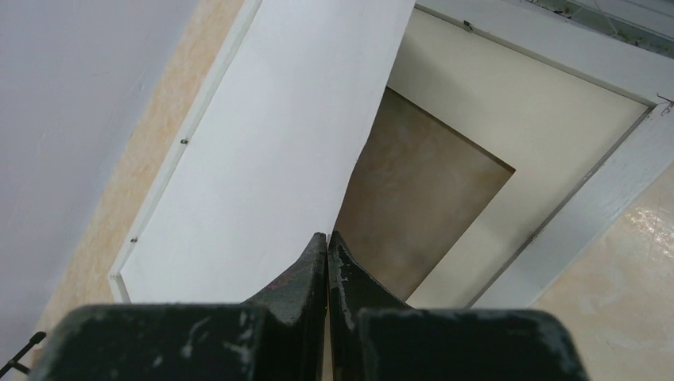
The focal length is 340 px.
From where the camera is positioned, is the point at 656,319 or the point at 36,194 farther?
the point at 36,194

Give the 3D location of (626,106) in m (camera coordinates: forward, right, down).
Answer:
(0.150, 0.128, -0.038)

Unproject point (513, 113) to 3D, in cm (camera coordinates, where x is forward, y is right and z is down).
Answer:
(19.1, 9.8, -4.4)

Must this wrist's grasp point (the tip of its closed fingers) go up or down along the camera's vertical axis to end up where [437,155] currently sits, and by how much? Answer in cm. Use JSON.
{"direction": "up", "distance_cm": 4.4}

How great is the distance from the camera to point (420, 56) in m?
0.23

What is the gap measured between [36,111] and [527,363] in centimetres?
59.4

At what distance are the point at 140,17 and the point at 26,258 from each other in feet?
1.49

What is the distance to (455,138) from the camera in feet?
0.70

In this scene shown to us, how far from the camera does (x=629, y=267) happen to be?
0.16 meters

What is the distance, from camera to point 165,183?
389mm

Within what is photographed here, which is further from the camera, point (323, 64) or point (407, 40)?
point (323, 64)

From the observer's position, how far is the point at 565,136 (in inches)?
6.55

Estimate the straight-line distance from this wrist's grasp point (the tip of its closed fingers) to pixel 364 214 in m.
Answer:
0.10

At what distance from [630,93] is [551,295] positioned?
100mm

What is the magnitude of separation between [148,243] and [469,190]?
14.22 inches

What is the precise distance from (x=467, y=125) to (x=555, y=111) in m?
0.05

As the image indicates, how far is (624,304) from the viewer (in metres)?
0.16

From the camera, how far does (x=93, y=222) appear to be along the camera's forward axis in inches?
21.93

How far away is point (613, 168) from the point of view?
14.4 cm

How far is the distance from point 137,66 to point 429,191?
45.6cm

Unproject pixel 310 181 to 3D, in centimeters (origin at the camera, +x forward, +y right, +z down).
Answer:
(26.5, -2.1, -0.9)

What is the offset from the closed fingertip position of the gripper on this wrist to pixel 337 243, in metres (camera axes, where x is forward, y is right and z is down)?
(-0.021, 0.004, -0.002)

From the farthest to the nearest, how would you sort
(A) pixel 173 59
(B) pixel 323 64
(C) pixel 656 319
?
(A) pixel 173 59
(B) pixel 323 64
(C) pixel 656 319

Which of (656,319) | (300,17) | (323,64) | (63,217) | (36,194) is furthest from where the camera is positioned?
(63,217)

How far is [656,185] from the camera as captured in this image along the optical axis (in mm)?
154

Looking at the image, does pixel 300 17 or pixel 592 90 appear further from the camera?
pixel 300 17

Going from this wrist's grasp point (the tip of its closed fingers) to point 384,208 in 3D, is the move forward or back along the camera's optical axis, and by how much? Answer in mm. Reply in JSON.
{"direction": "forward", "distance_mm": 89}
